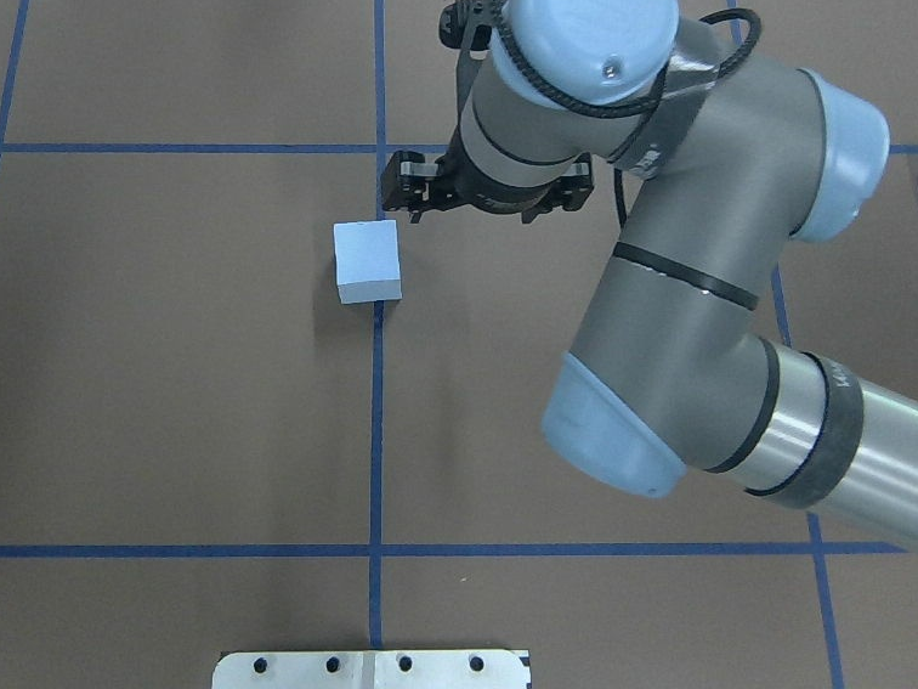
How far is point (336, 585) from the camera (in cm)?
74.6
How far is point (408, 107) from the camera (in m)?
0.92
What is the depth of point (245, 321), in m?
0.83
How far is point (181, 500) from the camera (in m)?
0.77
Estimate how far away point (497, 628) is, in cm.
73.5
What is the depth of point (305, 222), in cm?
86.4
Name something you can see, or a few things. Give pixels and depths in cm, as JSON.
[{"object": "metal plate at bottom", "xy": [231, 668], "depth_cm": 70.9}]
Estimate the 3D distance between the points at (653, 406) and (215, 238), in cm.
56.0
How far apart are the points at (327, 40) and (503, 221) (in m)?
0.29
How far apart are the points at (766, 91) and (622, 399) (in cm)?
15.9
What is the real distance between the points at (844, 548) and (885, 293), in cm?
25.7
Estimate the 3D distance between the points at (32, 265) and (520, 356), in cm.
49.4
